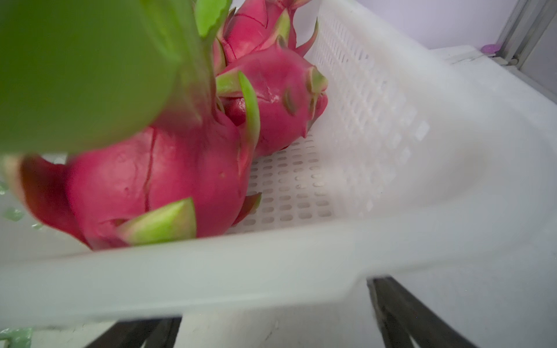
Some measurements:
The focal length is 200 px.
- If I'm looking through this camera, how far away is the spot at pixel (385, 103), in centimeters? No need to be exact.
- I'd estimate 11 cm.
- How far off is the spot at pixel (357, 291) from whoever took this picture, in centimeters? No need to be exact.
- Somewhere near 12 cm.
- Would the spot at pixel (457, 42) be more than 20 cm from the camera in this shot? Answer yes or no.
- Yes
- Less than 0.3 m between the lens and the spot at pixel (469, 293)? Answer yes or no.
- Yes
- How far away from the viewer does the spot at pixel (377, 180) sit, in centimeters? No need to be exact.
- Somewhere near 11 cm.
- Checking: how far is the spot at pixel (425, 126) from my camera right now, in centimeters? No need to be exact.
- It's about 8 cm away.
